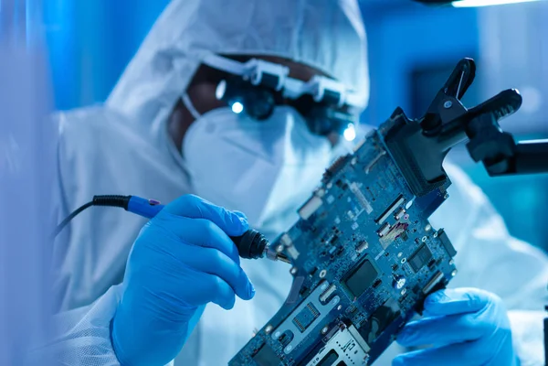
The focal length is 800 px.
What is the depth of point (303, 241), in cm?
67.7
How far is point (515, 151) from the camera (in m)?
0.56
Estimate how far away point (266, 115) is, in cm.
85.3
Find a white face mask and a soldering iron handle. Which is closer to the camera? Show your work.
White face mask: pixel (256, 165), depth ≈ 86.8 cm
Soldering iron handle: pixel (242, 243), depth ≈ 66.1 cm
Comparison: 66.1 < 86.8
Answer: soldering iron handle
